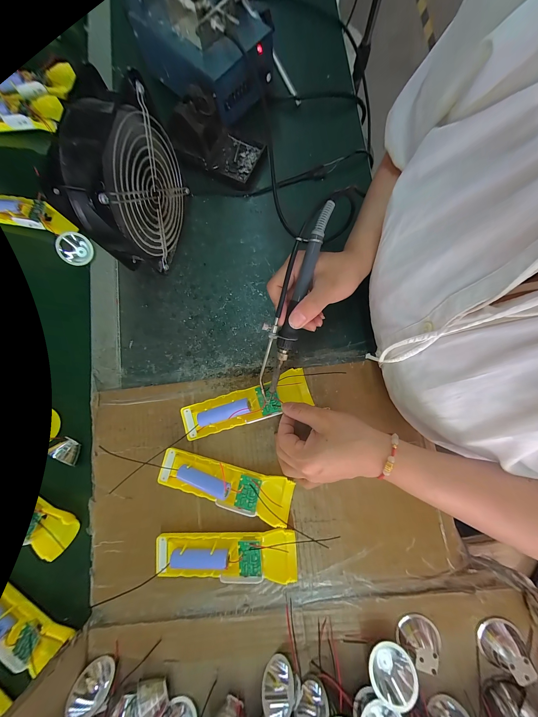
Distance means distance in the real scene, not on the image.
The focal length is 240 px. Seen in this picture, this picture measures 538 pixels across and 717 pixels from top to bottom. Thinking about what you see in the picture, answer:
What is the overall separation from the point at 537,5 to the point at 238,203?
0.981 ft

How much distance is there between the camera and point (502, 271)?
0.519 feet

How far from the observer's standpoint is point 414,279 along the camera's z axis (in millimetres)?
209

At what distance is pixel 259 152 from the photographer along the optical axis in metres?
0.345

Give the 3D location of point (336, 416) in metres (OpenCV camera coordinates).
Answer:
(0.068, 0.058, 0.241)

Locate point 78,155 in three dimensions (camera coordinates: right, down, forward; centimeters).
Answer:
(-15.8, -16.8, 19.9)

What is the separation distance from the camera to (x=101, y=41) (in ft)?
1.098

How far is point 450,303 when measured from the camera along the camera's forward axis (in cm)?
18.3

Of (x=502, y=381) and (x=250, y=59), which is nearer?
(x=502, y=381)

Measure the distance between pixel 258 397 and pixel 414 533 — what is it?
24.2cm

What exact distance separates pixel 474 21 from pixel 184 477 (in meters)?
0.431

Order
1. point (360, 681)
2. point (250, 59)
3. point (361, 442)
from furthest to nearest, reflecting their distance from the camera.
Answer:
point (250, 59) → point (360, 681) → point (361, 442)

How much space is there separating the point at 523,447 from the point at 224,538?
0.940 feet

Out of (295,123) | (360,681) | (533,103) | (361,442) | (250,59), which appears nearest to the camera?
(533,103)

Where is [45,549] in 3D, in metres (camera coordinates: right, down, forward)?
(-0.256, 0.219, 0.275)

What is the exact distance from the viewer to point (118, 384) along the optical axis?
31.6 centimetres

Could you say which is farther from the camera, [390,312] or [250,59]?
[250,59]

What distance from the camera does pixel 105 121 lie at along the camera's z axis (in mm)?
202

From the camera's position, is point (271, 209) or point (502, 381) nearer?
point (502, 381)

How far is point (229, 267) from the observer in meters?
0.344

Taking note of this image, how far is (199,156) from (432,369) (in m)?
0.385

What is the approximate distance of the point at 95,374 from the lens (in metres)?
0.315

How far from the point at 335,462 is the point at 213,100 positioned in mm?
431
